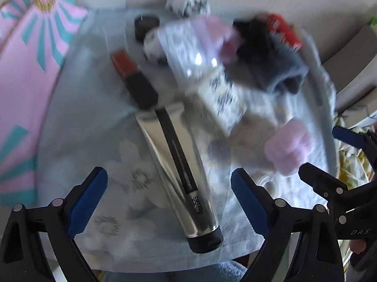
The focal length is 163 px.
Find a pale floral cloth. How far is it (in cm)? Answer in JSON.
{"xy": [91, 127], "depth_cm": 17.4}
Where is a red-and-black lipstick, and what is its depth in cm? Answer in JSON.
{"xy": [135, 80], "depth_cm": 17.2}
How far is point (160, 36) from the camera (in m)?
0.160
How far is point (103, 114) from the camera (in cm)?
17.8
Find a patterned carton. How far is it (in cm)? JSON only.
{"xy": [223, 95], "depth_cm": 17.5}
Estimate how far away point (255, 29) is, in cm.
18.0
